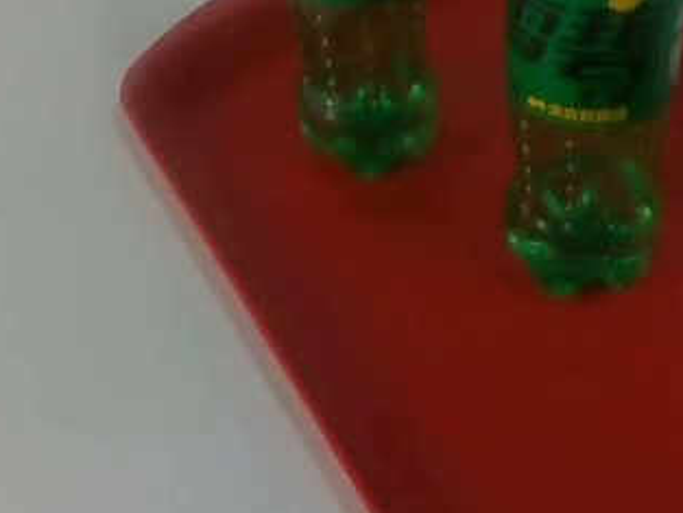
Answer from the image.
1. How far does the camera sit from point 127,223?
It's roughly 58.4 centimetres from the lens.
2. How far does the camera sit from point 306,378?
It's roughly 50.7 centimetres from the lens.
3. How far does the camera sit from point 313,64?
It's roughly 55.7 centimetres from the lens.
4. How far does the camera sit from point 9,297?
It's roughly 55.9 centimetres from the lens.
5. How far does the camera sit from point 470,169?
It's roughly 58.9 centimetres from the lens.
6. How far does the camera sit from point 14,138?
It's roughly 62.8 centimetres from the lens.
